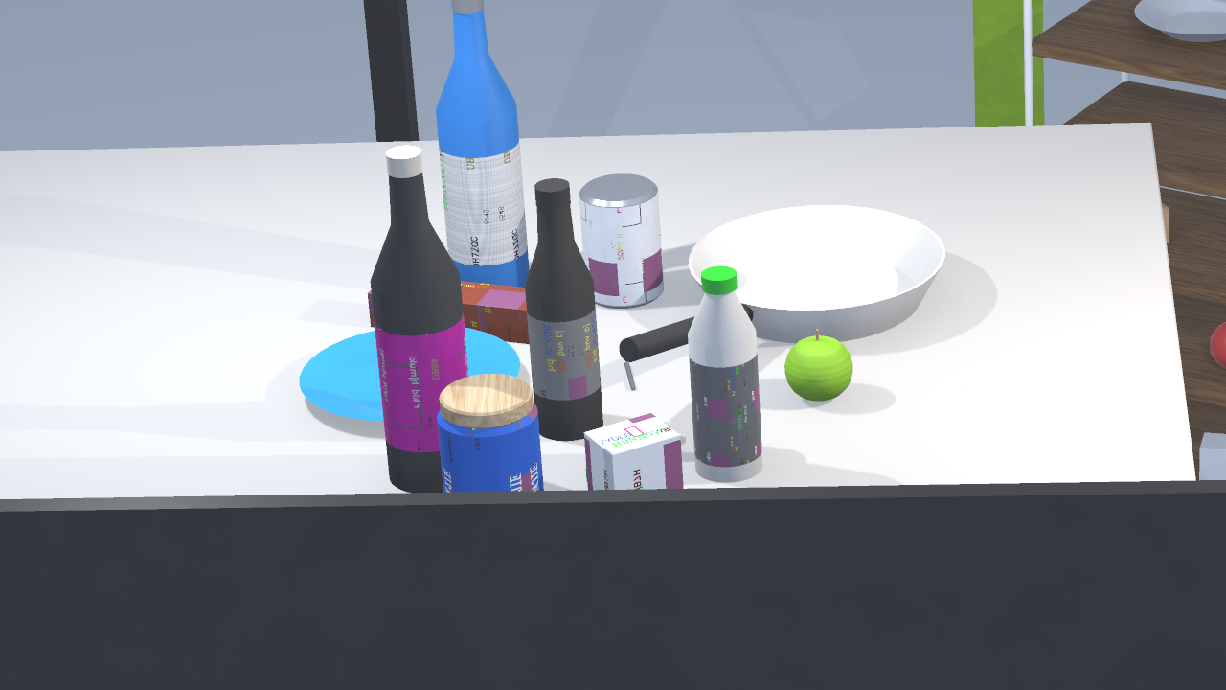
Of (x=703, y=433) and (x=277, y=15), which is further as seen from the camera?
(x=277, y=15)

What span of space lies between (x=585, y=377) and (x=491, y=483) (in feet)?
0.663

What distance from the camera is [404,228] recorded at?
3132 millimetres

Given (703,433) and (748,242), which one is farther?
(748,242)

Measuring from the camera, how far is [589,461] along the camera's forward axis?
10.324 ft

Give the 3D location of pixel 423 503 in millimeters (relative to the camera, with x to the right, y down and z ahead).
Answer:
(-143, 120, 2838)

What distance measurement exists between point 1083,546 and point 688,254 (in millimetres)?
909

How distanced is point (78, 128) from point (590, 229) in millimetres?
2806

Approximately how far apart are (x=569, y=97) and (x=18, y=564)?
10.974 ft

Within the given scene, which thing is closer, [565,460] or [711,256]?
[565,460]

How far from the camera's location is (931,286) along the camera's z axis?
11.601 ft

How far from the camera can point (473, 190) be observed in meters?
3.511

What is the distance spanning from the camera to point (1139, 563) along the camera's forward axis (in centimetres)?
280.8

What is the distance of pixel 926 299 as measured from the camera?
351.0 cm

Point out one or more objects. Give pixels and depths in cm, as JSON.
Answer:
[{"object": "box", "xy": [634, 455], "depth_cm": 311.2}, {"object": "bottle", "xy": [724, 382], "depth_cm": 315.9}]

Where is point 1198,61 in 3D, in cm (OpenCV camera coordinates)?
(71.1, -34.3, 455.1)

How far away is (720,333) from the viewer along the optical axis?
10.316 ft

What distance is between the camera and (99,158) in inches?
155.66
